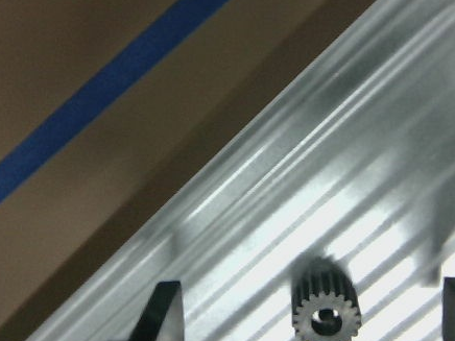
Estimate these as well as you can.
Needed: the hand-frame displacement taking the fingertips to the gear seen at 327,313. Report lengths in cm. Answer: right: 0.5 cm, down: 0.4 cm, back: 0.4 cm
